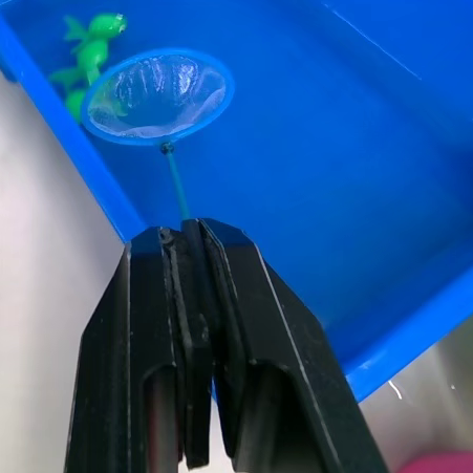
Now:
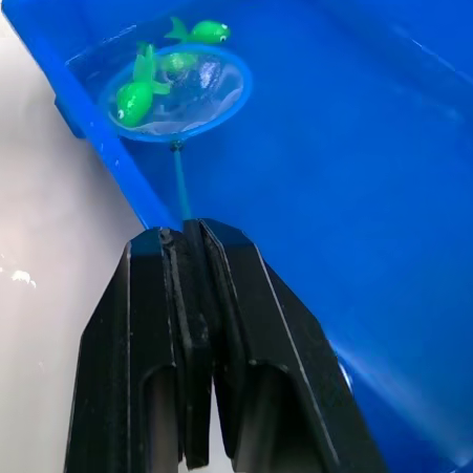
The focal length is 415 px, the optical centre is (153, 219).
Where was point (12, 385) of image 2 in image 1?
out of view
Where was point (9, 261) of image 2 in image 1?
out of view
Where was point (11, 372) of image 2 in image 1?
out of view
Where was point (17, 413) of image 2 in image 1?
out of view
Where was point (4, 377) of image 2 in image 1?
out of view
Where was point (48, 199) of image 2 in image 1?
out of view
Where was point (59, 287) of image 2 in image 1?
out of view
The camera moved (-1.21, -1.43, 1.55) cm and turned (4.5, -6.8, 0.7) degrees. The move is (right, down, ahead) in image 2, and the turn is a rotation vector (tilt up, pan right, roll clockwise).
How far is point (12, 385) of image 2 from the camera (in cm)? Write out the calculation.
In image 1: out of view, so can't triangulate
Estimated depth ~ 20.1 cm
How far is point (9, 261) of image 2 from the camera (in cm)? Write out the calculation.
In image 1: out of view, so can't triangulate
Estimated depth ~ 23.4 cm
